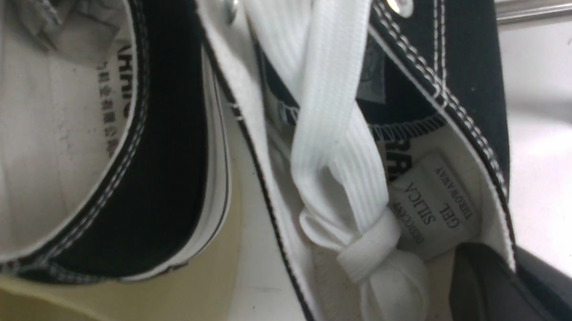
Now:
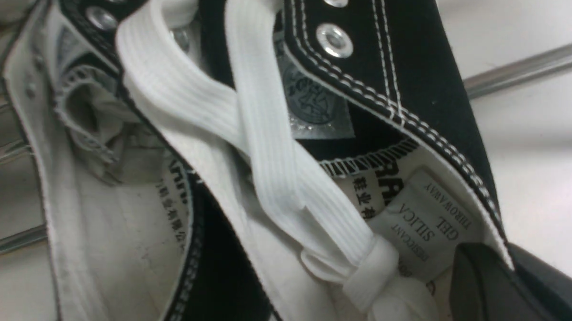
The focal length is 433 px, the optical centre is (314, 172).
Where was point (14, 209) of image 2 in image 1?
out of view
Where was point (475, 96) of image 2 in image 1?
hidden
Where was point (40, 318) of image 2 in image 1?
out of view
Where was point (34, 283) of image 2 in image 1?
out of view
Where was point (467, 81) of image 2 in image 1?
hidden
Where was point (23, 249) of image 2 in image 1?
out of view
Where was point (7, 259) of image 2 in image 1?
out of view
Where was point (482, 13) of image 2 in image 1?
out of view
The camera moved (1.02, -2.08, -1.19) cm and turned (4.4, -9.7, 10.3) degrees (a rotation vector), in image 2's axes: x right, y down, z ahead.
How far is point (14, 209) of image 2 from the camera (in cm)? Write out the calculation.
Same point in image 1: out of view, so can't triangulate
Estimated depth ≈ 35.8 cm
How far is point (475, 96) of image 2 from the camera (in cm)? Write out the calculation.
Same point in image 1: hidden, so can't triangulate
Estimated depth ≈ 24.7 cm
